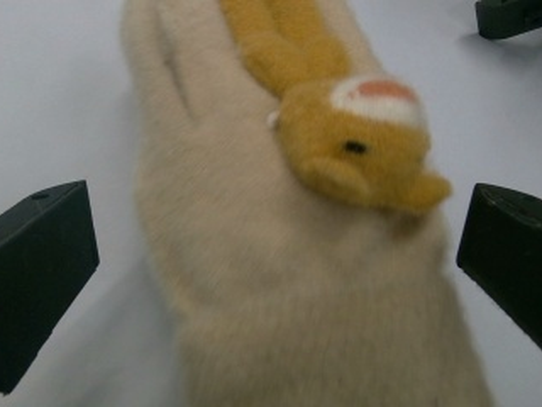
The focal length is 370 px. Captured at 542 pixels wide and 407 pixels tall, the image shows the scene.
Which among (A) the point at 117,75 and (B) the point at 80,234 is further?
(A) the point at 117,75

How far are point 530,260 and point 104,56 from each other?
0.537 ft

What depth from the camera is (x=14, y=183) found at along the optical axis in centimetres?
12.7

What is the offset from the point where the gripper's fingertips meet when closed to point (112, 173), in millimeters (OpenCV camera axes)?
(-64, -13, 24)

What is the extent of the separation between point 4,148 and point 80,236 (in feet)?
0.283

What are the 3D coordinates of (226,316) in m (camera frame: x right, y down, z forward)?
(-0.010, 0.025, 0.081)

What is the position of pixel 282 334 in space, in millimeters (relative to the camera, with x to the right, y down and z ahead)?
(2, 28, 80)

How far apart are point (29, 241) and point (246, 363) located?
48 mm

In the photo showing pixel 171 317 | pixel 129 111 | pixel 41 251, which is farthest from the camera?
pixel 129 111

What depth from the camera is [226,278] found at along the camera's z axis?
85mm

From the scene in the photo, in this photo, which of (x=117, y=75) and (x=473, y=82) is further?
(x=473, y=82)

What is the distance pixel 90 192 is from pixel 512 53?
0.725ft

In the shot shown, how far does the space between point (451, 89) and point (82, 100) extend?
169 millimetres

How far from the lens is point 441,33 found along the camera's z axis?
0.646 ft

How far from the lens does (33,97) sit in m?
0.141

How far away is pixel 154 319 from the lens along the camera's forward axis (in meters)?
0.120

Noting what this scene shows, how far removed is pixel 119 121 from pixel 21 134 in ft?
0.119

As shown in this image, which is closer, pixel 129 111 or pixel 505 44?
pixel 129 111

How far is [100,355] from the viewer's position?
11.3 cm

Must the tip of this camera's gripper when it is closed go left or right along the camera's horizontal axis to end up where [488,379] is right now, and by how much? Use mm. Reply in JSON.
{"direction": "right", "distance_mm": 71}

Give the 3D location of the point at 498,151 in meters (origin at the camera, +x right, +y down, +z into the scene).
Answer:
(0.105, -0.024, 0.174)

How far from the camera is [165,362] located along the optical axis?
116 mm

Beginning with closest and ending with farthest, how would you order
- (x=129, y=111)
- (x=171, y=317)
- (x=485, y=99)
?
(x=171, y=317) < (x=129, y=111) < (x=485, y=99)

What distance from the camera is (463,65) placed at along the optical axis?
191 mm

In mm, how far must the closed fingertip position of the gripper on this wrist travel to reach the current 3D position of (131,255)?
58

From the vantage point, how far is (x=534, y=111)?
0.189 m

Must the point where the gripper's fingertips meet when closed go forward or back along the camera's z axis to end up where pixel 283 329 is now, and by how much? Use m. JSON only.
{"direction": "back", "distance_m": 0.032}
